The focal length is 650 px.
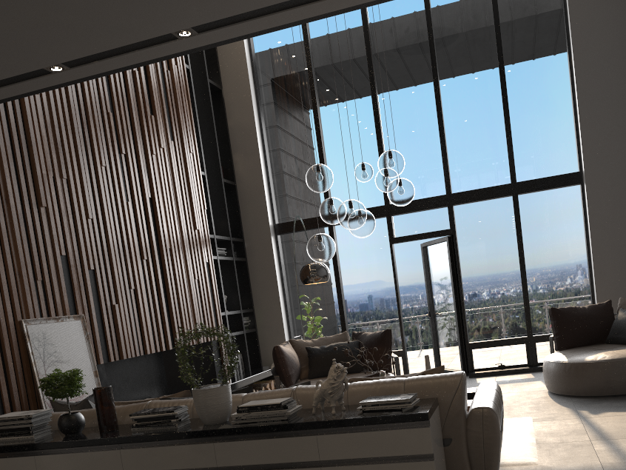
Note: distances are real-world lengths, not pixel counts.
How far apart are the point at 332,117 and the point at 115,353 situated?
5.09 m

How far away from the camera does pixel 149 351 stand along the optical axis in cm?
648

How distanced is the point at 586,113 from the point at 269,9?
6.31m

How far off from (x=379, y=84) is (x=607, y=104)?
2.99 metres

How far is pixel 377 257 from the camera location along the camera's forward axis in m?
9.36

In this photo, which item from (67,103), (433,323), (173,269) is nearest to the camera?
(67,103)

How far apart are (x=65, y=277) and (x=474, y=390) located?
3609 millimetres

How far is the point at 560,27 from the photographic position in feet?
29.0

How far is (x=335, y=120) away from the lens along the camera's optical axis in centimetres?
967

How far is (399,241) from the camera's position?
9169 mm

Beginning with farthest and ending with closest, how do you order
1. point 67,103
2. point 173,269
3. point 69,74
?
point 173,269, point 67,103, point 69,74

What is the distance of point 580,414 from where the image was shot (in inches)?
217

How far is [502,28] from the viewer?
9057mm

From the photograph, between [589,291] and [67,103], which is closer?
[67,103]

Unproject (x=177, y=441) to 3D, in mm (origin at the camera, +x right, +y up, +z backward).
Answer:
(-728, -1096, -3361)

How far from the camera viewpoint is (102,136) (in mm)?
6464

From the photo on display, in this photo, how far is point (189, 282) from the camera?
7517 mm

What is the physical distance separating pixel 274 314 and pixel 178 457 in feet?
20.1

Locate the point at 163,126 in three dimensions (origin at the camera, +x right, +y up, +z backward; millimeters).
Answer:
(-1669, 1172, -7663)

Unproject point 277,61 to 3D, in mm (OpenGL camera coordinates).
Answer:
(-506, 2433, -9984)

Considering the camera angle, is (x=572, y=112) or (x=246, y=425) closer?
(x=246, y=425)

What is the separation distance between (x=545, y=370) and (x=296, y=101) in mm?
5309

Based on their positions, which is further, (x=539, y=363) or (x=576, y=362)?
(x=539, y=363)
